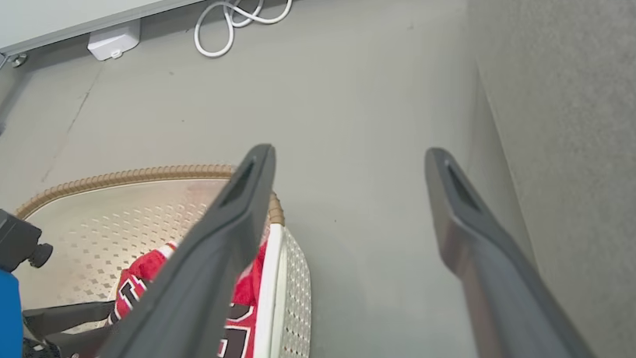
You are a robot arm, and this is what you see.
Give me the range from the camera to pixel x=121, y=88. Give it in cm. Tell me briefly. Estimated at 70.6 centimetres.
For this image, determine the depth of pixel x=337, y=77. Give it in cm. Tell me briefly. 56.1 centimetres from the camera.
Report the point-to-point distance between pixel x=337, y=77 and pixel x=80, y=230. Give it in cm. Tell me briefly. Roughly 37.0 centimetres in a straight line.
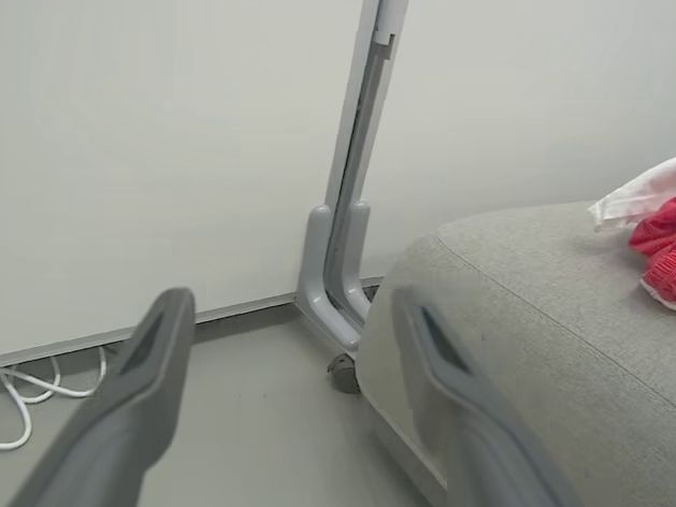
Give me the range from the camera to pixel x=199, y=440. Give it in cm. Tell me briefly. Estimated at 68.8 centimetres.
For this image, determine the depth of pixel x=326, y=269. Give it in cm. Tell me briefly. 93.0 centimetres from the camera.
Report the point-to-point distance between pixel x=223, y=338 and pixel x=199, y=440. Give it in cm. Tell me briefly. Roughly 22.1 centimetres in a straight line.
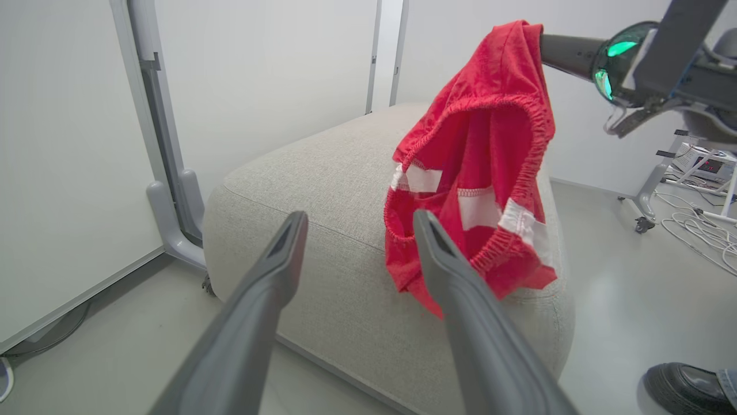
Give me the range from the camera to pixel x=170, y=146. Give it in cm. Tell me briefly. Estimated at 62.7 centimetres.
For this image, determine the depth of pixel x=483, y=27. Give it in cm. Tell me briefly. 114.0 centimetres from the camera.
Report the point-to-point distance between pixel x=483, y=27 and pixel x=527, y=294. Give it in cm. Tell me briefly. Roughly 120.7 centimetres in a straight line.
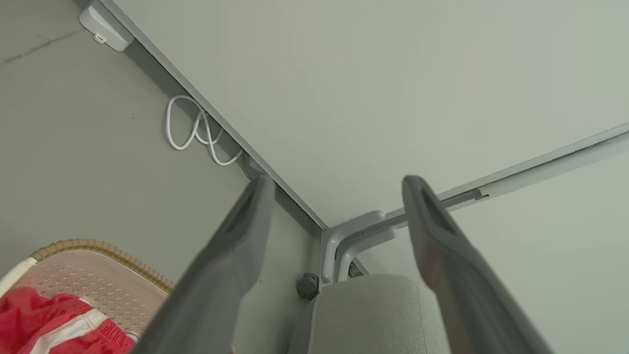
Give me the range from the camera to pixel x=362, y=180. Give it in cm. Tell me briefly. Estimated at 85.7 centimetres.
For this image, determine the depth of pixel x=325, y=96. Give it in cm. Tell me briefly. 71.8 centimetres from the camera.
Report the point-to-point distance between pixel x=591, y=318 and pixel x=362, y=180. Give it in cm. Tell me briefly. Roughly 102.1 centimetres in a straight line.
